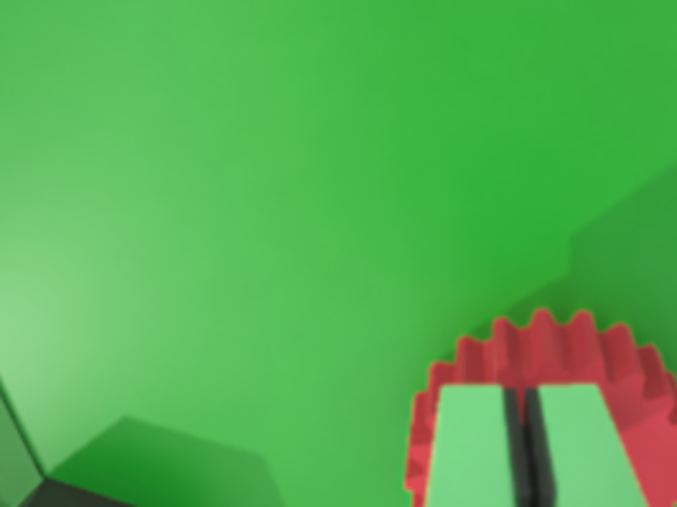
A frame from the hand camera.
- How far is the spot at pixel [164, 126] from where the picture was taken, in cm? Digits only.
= 10.8
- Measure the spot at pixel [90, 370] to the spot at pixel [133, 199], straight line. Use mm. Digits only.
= 31
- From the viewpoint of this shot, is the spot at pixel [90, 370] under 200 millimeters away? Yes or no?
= Yes.
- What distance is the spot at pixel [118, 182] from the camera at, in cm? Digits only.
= 11.2
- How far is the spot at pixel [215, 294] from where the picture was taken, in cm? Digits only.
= 11.7
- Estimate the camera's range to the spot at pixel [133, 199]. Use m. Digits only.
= 0.113
